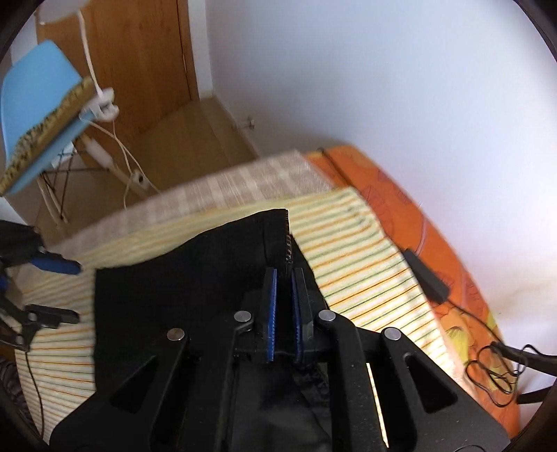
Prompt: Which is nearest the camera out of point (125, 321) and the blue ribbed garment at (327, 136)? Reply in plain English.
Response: There isn't a blue ribbed garment in this view.

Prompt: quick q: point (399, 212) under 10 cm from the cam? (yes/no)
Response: No.

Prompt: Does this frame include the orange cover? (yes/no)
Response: Yes.

